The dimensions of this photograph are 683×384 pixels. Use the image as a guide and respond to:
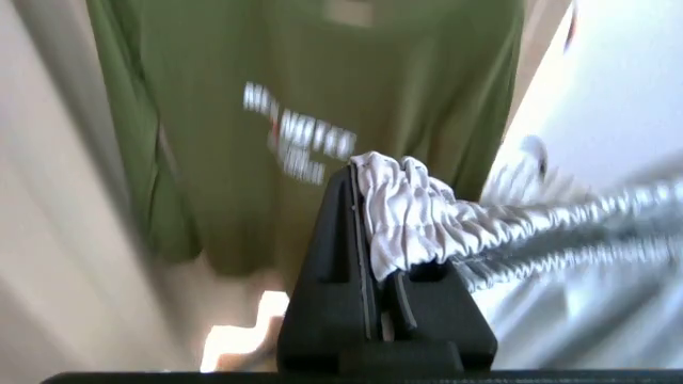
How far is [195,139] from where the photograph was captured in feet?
1.460

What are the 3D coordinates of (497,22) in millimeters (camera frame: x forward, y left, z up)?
(290, -133, 139)

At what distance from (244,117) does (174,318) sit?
1.611ft

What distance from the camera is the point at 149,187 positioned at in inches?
19.93

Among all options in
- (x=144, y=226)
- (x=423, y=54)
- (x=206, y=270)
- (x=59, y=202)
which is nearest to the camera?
(x=423, y=54)

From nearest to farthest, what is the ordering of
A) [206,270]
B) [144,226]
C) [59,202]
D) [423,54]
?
[423,54]
[59,202]
[144,226]
[206,270]

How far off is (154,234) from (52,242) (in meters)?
0.136

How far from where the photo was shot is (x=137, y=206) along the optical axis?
0.531 m

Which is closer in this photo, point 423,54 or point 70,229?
point 423,54

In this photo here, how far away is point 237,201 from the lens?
1.703 ft

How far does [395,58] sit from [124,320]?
67.1 centimetres

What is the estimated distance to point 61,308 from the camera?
614 mm

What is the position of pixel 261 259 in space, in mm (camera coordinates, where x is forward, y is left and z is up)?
(625, 137, -126)

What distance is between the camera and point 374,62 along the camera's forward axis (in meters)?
0.331

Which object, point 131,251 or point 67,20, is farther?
point 131,251

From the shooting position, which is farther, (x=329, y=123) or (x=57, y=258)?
(x=57, y=258)

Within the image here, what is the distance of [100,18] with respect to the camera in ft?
1.194

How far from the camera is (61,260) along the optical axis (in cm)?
54.4

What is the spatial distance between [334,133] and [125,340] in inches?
26.30

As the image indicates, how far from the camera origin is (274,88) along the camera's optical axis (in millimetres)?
378

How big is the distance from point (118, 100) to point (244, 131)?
0.510ft

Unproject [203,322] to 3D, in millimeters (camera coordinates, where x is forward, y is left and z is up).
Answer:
(857, 335, -331)

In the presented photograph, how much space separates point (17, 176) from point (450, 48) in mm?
536
